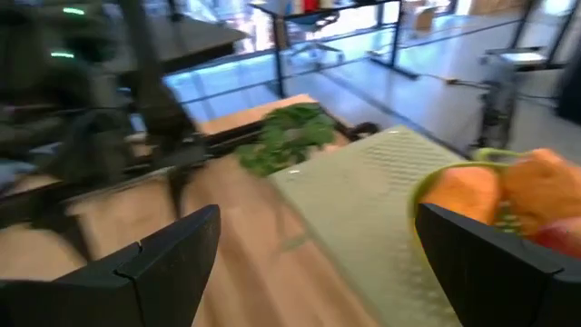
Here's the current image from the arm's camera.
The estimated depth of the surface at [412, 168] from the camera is 379 millimeters.
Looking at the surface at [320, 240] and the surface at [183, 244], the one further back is the surface at [320, 240].
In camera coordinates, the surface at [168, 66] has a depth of 897 millimeters.
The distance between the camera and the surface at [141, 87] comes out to 537 millimeters.
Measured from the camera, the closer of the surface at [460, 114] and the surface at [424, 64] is the surface at [460, 114].
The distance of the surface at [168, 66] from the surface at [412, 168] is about 811 millimeters.
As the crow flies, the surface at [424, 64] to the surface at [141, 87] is 3304 millimeters.
